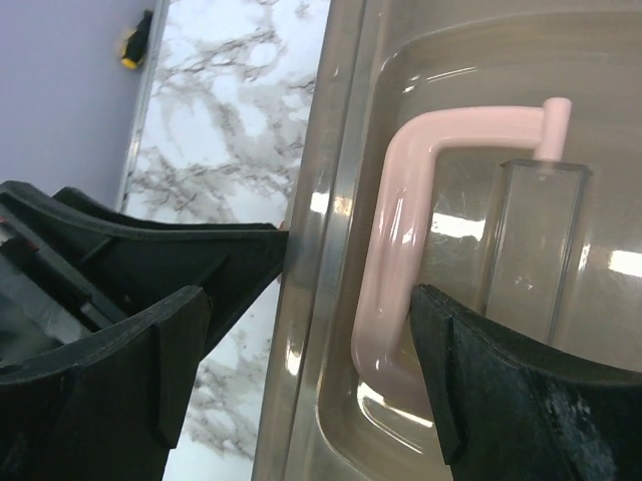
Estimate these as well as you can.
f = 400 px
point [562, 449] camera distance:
6.0 centimetres
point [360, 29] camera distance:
16.5 centimetres
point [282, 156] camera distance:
41.5 centimetres
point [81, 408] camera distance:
7.4 centimetres
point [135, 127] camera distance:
51.2 centimetres
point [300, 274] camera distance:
17.3 centimetres
